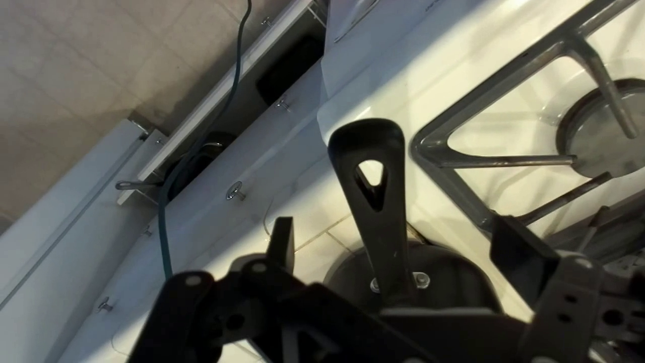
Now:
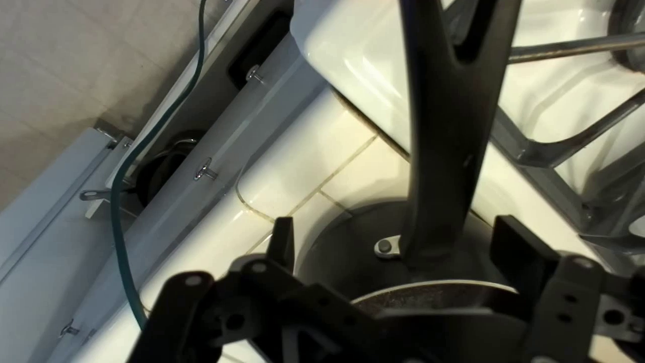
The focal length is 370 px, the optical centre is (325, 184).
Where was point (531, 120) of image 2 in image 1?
[496, 193]
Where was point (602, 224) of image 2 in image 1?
hidden
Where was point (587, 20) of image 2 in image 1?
[540, 129]
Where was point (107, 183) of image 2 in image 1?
[140, 176]
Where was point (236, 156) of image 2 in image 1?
[262, 184]
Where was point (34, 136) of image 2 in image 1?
[73, 121]
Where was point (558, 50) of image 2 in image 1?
[505, 162]
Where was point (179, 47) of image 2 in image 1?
[214, 53]
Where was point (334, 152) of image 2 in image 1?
[340, 207]
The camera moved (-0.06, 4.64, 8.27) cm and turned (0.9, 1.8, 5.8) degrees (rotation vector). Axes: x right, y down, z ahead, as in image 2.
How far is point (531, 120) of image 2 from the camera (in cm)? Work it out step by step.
Match in image 1: (496, 193)
Lens distortion: small
With the camera's turn undone = (496, 193) rotated by (-0.9, -1.8, -5.8) degrees = (482, 182)
Parallax in y = 182 - 120 = 62 px
Pixels from centre = 182 - 184 = -2 px
Depth = (focal length * move down - pixels from centre * move ahead) / parallax = (370 * 4.64 - (-2) * 8.27) / 62 = (1716.8 - (-16.54)) / 62 = 1733.34 / 62 = 28.0 cm
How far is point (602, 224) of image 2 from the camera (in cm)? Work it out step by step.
Match in image 1: hidden, so can't triangulate
Depth: about 29.2 cm
